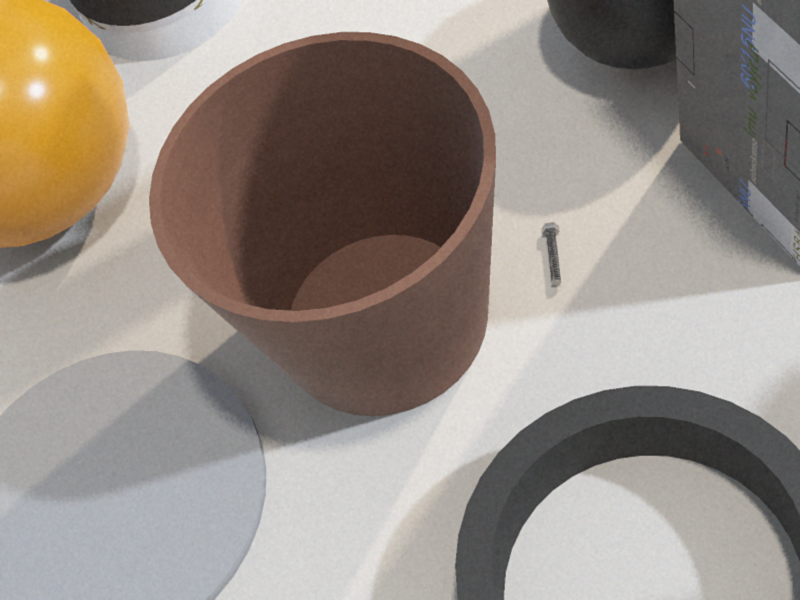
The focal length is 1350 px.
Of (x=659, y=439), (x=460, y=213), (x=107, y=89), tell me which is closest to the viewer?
(x=659, y=439)

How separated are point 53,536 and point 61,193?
103 mm

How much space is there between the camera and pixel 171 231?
13.58 inches

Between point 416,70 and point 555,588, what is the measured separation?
0.141 metres

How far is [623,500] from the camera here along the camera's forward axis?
36.1 cm

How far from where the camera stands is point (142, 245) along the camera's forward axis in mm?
439

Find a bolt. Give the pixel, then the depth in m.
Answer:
(552,251), 0.402 m

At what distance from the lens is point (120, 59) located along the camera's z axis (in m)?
0.486

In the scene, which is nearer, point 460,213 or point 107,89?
point 460,213

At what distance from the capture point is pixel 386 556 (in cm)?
36.7

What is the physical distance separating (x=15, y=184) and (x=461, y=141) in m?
0.136

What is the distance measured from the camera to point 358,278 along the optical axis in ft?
1.347

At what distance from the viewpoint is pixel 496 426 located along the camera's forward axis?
0.380 m

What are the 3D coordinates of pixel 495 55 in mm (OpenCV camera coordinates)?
(32, -81, 451)

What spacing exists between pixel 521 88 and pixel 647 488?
0.479ft

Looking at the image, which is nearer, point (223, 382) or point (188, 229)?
point (188, 229)

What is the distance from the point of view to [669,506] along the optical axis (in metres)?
0.358

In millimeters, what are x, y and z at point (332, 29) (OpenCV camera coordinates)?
(-24, -94, 472)
